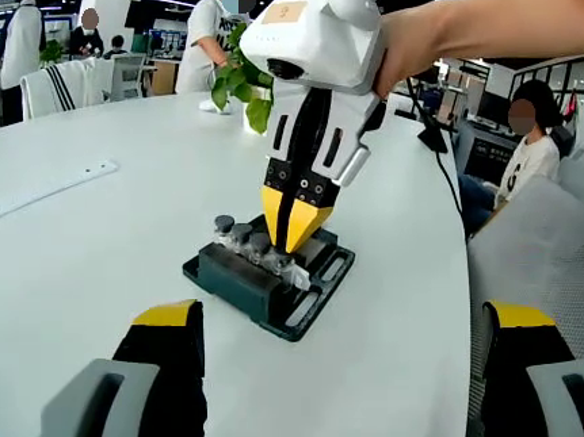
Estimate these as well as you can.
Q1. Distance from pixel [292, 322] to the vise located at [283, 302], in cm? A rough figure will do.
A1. 2 centimetres

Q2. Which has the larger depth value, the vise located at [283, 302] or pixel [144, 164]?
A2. pixel [144, 164]

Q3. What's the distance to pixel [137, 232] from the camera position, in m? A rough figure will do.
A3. 0.32 metres

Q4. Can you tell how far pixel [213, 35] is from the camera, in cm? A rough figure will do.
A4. 129 centimetres

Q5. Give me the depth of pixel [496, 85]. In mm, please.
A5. 4038 millimetres

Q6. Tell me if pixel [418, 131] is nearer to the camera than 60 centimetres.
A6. nope

